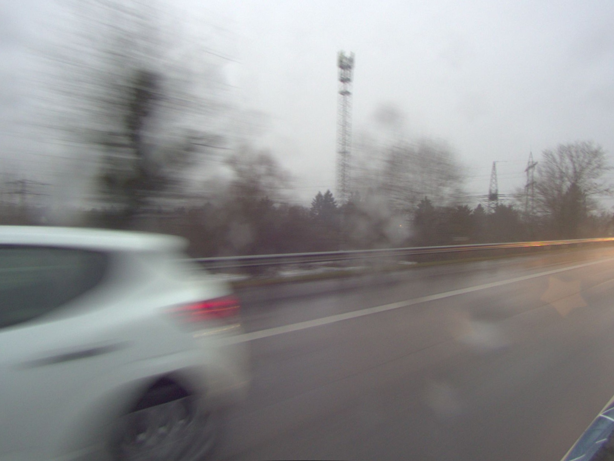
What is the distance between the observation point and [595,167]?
131ft

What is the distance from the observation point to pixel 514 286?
976cm

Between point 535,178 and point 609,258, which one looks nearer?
point 609,258

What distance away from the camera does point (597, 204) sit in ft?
149

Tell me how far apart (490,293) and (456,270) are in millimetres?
5185

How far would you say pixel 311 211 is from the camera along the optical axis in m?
17.1

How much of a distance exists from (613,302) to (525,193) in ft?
133

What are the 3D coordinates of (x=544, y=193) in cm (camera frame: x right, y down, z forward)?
(2427, -369, 3896)

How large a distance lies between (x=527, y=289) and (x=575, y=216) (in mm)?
40267

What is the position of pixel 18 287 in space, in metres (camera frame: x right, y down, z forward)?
(-1.43, 0.27, 1.88)

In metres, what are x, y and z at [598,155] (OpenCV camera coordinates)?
(32.89, -8.14, 43.01)

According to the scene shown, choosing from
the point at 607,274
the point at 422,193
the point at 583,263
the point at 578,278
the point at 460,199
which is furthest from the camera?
the point at 422,193

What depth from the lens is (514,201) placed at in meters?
44.1

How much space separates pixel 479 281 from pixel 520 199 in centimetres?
3689

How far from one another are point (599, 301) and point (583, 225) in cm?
4213

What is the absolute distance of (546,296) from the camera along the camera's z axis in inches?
327

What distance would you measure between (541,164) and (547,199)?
25.5ft

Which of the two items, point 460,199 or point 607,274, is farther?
point 460,199

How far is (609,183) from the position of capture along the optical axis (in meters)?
39.4

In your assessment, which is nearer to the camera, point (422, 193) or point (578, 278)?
point (578, 278)

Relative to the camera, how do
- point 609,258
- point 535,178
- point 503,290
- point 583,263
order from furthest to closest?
point 535,178 > point 609,258 > point 583,263 > point 503,290

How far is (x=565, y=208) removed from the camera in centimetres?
4049

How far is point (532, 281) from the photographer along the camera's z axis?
34.8ft
